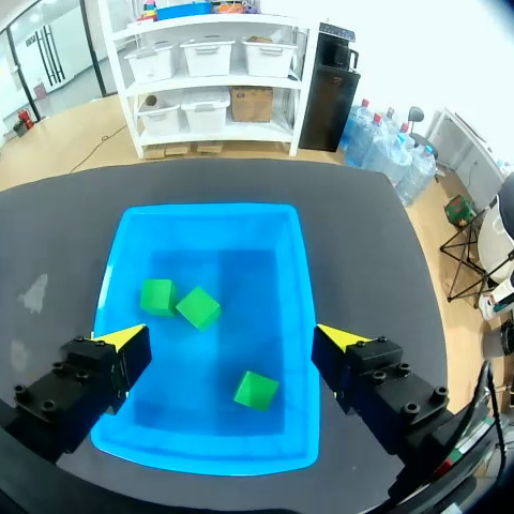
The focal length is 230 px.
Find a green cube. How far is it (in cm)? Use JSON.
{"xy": [197, 305], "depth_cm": 19.7}
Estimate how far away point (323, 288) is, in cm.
24.4
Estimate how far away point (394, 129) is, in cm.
110.1
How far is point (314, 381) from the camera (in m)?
0.133
